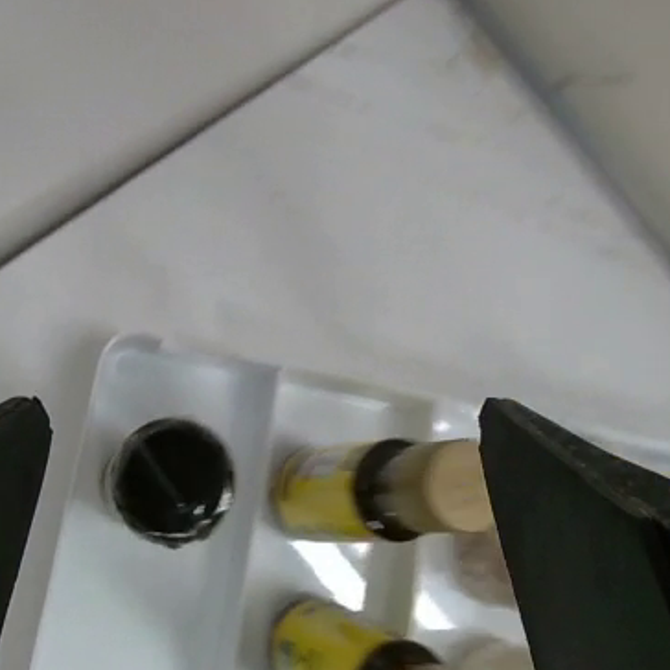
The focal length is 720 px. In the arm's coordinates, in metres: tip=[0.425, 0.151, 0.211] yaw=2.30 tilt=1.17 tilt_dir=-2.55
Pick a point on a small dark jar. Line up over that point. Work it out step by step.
Small dark jar: at (170, 477)
Spot straight below the gripper: (177, 459)
Error right in the image ~ -0.002 m
Error up in the image ~ -0.006 m
Image right, in the arm's axes = (cos(yaw), sin(yaw)) = (cos(2.30), sin(2.30)) = (-0.666, 0.746)
Image up, in the arm's axes = (-sin(yaw), cos(yaw)) = (-0.746, -0.666)
Move = error right * image right + error up * image up = -0.002 * (-0.666, 0.746) + (-0.006) * (-0.746, -0.666) = (0.006, 0.003) m
New position = tip + move = (0.425, 0.151) + (0.006, 0.003) = (0.431, 0.154) m
Distance to move = sqrt(0.006**2 + 0.003**2) = 0.007 m
Lined up before moving (within 0.02 m)? 0.007 < 0.02, so yes
